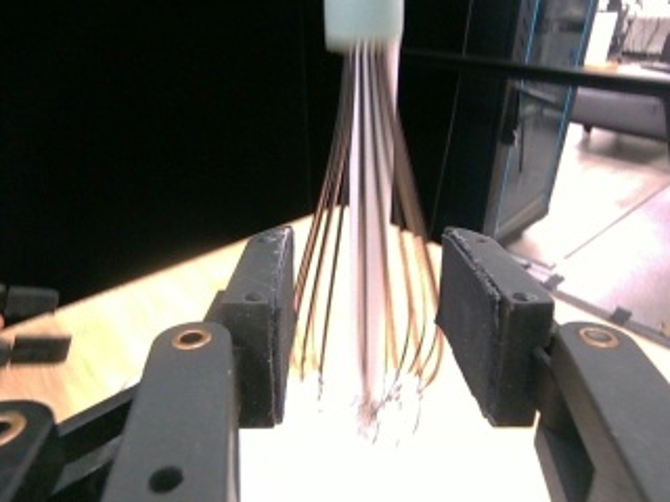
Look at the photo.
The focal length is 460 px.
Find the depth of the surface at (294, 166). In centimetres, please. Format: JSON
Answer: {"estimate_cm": 141.4}
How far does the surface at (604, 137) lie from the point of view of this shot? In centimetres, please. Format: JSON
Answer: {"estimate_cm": 338.4}
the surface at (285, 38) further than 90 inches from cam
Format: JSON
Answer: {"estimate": false}
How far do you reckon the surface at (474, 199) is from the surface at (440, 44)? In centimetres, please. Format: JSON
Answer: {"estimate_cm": 53.2}
